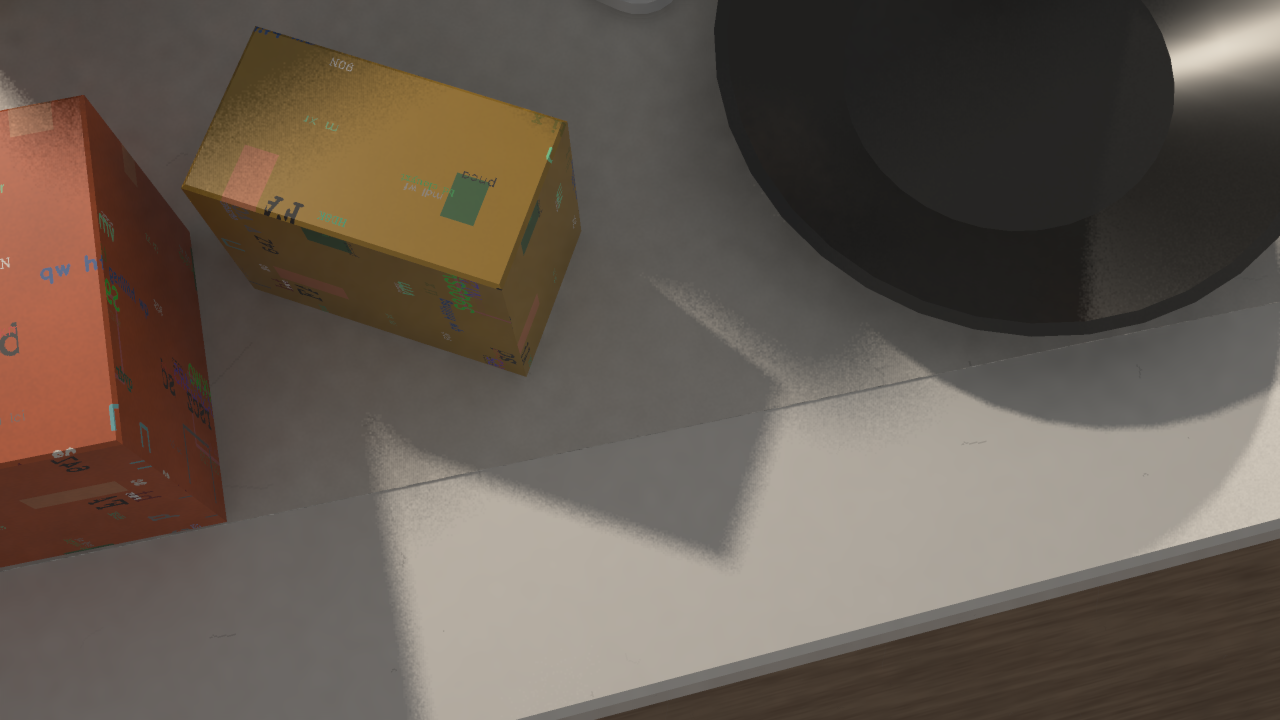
(1) So which is further, the point at x=1173, y=108 or the box at pixel x=390, y=198?
Solution: point at x=1173, y=108
(2) Quick one: depth of the point at x=235, y=698 (meters)? Leave out the unit.
Solution: 0.334
(3) How far off is the point at x=646, y=461 from the box at pixel x=390, y=198 (meters)? Leave out the unit.
Solution: 0.086
(4) i need the depth for the point at x=185, y=49
[meters] Leave out the unit.
Solution: 0.379
